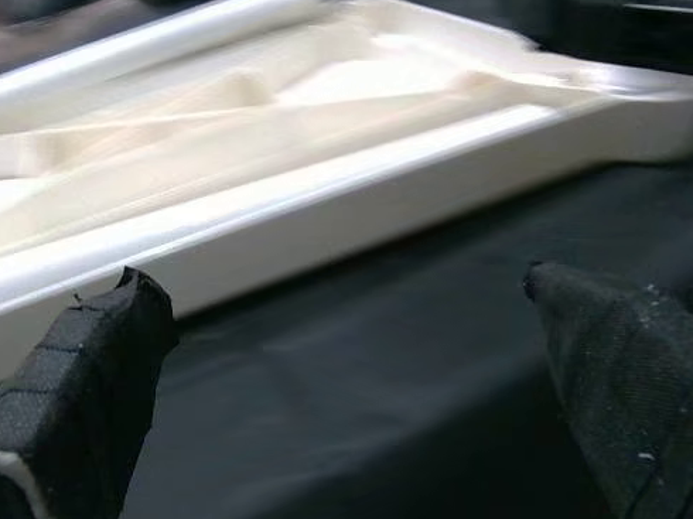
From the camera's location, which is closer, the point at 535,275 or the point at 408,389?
the point at 535,275

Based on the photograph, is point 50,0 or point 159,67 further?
point 50,0

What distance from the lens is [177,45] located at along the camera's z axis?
0.44 m

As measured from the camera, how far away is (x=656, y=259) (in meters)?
0.23

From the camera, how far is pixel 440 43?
1.414 feet

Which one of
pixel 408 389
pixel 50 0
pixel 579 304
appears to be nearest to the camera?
pixel 579 304

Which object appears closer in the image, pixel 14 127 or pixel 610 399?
pixel 610 399

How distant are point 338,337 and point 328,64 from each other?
30.3 cm

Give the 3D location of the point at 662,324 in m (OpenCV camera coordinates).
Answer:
(0.040, 0.008, 0.075)

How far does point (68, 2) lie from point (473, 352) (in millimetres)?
1061

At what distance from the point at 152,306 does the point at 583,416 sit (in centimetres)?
7.0

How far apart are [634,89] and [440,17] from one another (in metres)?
0.21

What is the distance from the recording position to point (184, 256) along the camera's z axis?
9.04 inches

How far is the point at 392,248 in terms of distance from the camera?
25.9cm

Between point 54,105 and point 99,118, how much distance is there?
0.117 ft

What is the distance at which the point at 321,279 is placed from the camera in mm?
250

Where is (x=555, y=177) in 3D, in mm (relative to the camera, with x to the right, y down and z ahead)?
(97, -39, 273)

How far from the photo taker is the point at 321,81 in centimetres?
43.6

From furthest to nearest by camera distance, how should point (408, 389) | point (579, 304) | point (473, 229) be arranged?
point (473, 229) > point (408, 389) > point (579, 304)

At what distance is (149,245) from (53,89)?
0.26 metres

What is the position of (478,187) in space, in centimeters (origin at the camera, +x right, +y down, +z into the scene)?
(5.8, -3.2, 25.7)

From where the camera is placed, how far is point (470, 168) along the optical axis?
25.2 cm

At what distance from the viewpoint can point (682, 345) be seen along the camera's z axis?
0.235ft
